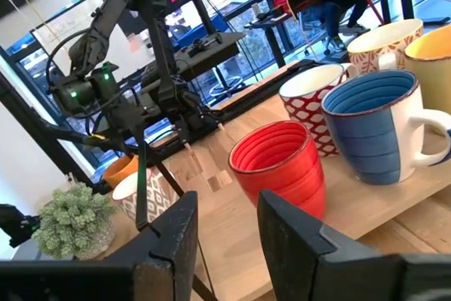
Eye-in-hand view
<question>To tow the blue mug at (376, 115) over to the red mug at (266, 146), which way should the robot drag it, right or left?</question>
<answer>Left.</answer>
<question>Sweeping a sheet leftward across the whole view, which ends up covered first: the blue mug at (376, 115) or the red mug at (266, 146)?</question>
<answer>The blue mug.</answer>
